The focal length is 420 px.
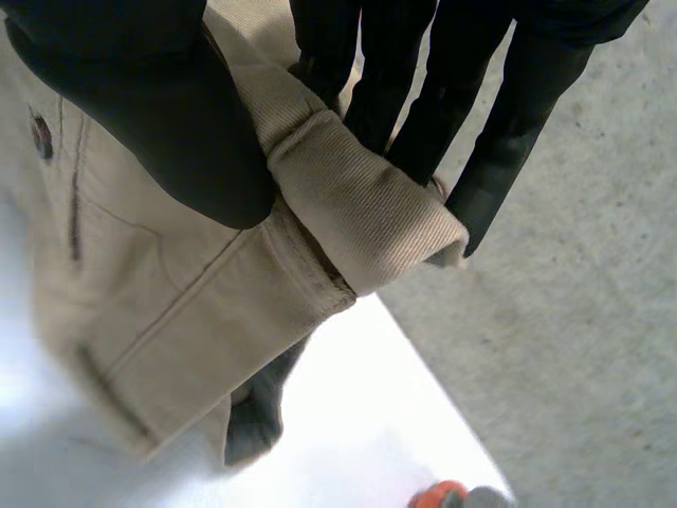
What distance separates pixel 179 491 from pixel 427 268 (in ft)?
1.60

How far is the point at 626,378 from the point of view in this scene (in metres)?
0.58

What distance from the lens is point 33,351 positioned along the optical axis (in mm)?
279

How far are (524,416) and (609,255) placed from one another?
0.916ft

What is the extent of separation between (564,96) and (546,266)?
23.5 cm

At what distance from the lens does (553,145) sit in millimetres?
573

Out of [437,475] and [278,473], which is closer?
[278,473]

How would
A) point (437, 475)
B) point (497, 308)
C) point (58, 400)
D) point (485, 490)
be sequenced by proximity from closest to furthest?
point (58, 400) → point (485, 490) → point (437, 475) → point (497, 308)

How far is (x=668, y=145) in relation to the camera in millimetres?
517

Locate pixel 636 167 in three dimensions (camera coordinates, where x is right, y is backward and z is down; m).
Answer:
(0.391, -0.535, -0.107)

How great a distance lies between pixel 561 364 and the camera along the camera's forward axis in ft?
2.01

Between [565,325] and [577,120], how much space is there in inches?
11.36

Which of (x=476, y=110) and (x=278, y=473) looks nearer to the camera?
(x=278, y=473)

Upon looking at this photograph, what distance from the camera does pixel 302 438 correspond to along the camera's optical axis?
0.41m

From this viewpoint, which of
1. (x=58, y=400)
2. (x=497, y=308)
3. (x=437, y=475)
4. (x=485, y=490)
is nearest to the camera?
(x=58, y=400)

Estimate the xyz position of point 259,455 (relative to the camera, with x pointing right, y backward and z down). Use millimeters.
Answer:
(-65, -357, 177)

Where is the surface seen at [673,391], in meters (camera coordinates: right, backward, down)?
(0.456, -0.556, 0.189)

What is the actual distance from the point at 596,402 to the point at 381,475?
360 mm

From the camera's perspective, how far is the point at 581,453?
24.43 inches

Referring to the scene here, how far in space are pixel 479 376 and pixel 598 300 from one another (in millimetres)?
211

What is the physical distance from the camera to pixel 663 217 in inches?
20.90

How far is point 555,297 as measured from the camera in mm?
603
